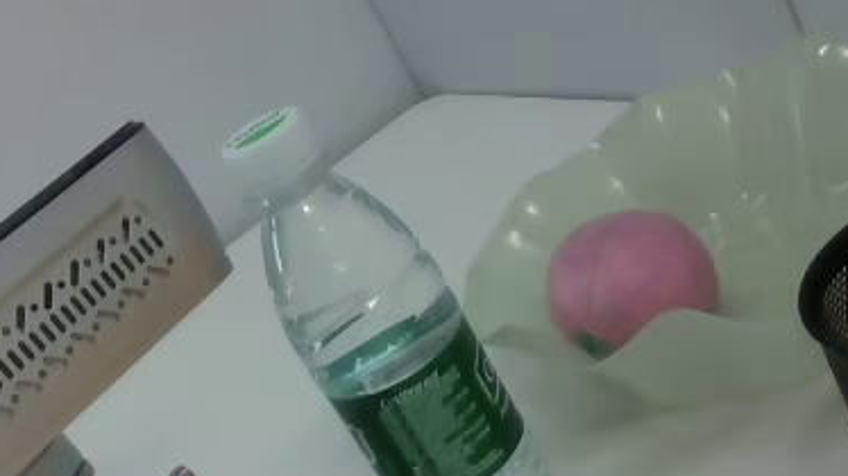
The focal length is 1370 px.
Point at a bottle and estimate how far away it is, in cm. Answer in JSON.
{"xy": [404, 370], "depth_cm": 48.6}
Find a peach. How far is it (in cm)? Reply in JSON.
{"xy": [636, 273], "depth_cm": 53.2}
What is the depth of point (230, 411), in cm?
74.4
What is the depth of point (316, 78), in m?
0.990
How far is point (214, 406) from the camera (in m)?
0.757
